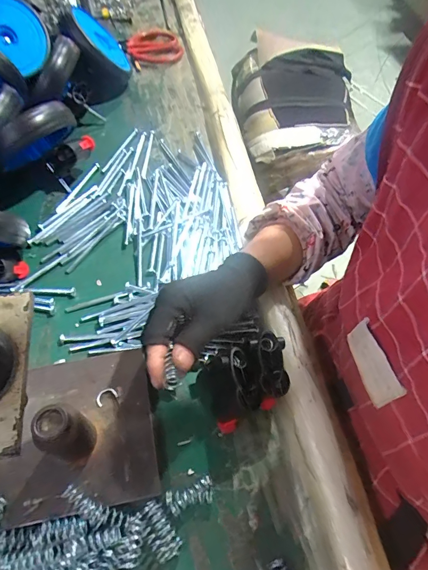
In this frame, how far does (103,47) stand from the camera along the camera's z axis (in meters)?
0.619

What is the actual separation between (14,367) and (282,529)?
0.905 ft

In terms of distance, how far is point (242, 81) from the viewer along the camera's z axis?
1.001 meters

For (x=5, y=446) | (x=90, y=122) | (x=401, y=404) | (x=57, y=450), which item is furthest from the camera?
(x=90, y=122)

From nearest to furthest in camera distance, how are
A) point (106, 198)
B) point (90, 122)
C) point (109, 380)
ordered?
point (109, 380)
point (106, 198)
point (90, 122)

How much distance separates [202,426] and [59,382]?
153 millimetres

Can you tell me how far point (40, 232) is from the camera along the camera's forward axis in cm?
49.3

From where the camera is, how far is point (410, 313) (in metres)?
0.253

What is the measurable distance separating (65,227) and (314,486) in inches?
16.49

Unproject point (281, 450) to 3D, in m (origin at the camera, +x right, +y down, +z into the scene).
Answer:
(0.065, 0.161, 0.360)

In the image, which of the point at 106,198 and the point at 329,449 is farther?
the point at 106,198

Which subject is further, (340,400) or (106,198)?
(106,198)

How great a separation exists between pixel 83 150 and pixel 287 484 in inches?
19.05

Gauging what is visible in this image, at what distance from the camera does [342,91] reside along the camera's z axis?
2.969 ft

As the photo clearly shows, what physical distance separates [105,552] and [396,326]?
290 millimetres

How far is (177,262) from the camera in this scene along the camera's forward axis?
46.1 centimetres

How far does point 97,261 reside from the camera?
477 millimetres

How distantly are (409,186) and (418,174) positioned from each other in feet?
0.038

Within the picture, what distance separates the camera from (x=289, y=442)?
35.9 cm

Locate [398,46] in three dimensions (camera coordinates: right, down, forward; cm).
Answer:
(111.1, -143.7, 223.7)

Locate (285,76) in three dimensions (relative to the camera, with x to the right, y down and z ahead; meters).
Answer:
(0.178, -0.517, 0.922)

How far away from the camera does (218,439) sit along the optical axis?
0.365 meters

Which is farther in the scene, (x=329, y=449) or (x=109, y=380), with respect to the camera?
(x=109, y=380)
